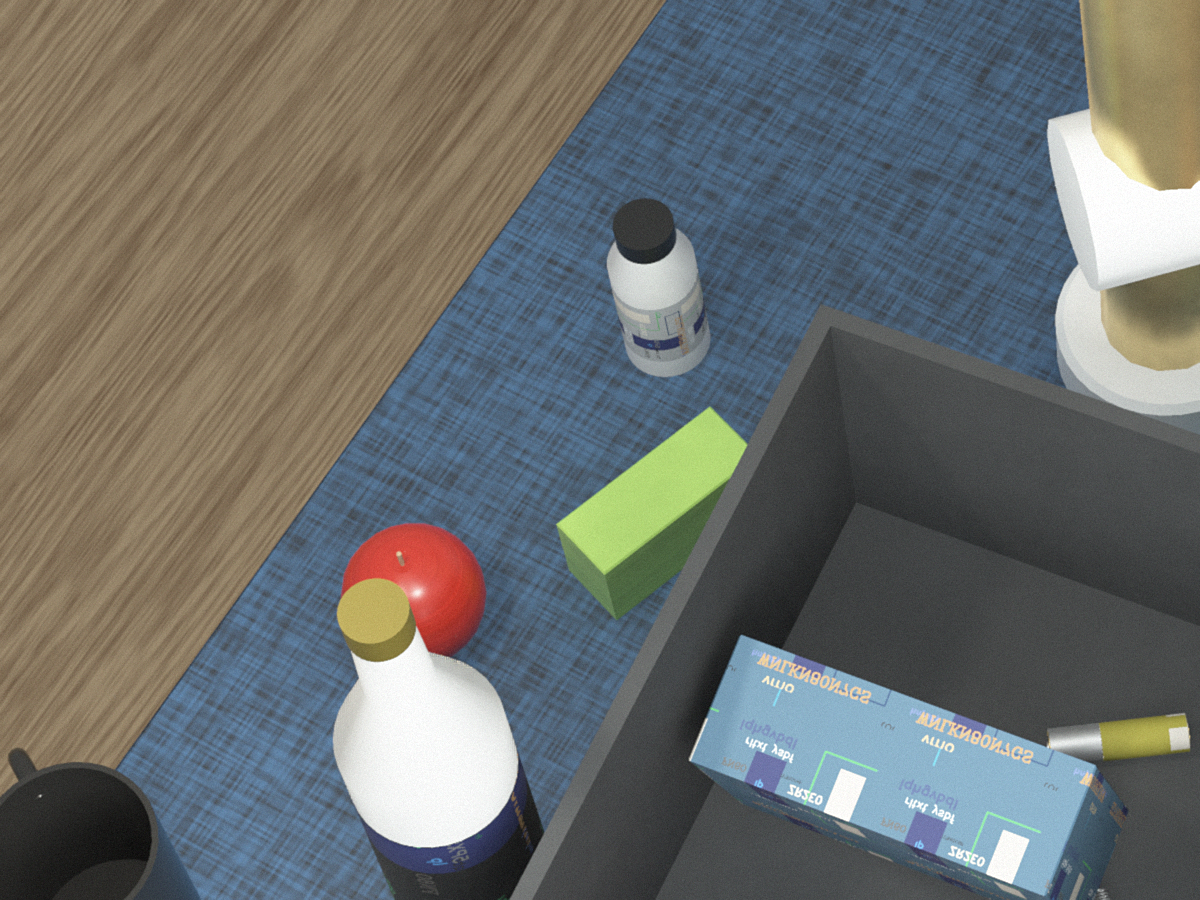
**From the camera's viewpoint, is the battery at pixel (1122,738) closer in than the surface at (284,81)?**
yes

**In this picture, how far from the camera is the block at pixel (651,514)?**
1.93 meters

**Compute the depth of the bottle at pixel (429,760) in camera coordinates.**
1.70 meters

**I'd like to know which is nearer the camera: the surface at (104,761) or the surface at (165,866).**
the surface at (165,866)

**How far off is the surface at (941,584) from whoever took this picture?**
1.95 meters

**Tell which is farther away: the surface at (329,347) or the surface at (361,782).**
the surface at (329,347)

**How much distance separates the camera from the surface at (1040,650)?**
1.92 meters

